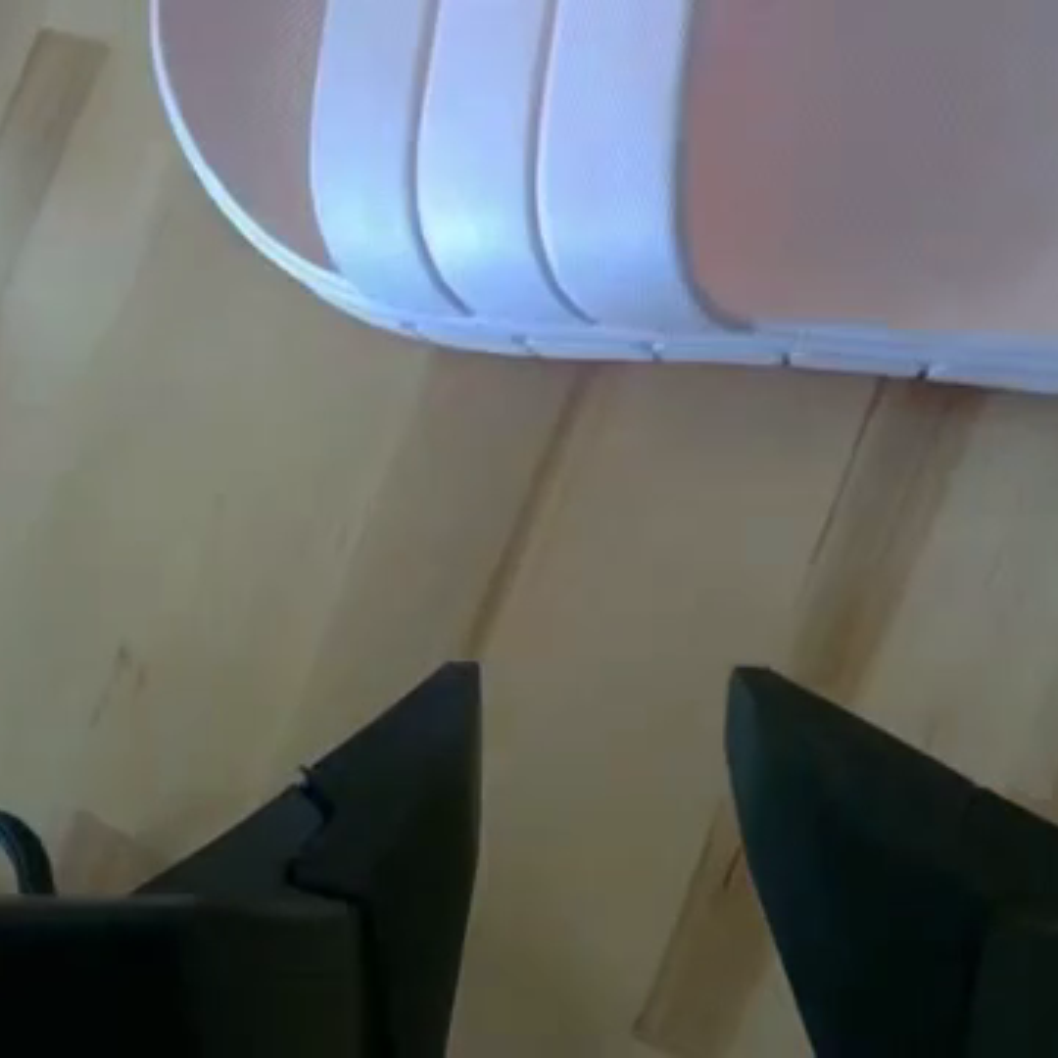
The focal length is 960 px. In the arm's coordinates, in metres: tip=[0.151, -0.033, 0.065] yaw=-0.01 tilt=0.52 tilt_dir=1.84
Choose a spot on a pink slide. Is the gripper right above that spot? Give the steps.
Pink slide: at (806, 177)
Going straight down, the gripper lands at: (638, 693)
Gap right in the image ≈ 0.037 m
Gap up in the image ≈ 0.102 m
Image right, in the arm's axes = (cos(yaw), sin(yaw)) = (cos(-0.01), sin(-0.01)) = (1.000, -0.010)
Image up, in the arm's axes = (-sin(yaw), cos(yaw)) = (0.010, 1.000)
Move = gap right * image right + gap up * image up = 0.037 * (1.000, -0.010) + 0.102 * (0.010, 1.000) = (0.038, 0.102) m
Target = tip + move = (0.151, -0.033) + (0.038, 0.102) = (0.189, 0.069) m
Length of the move = sqrt(0.038^2 + 0.102^2) = 0.109 m
Lined up (within 0.02 m)? 0.109 >= 0.02, so no
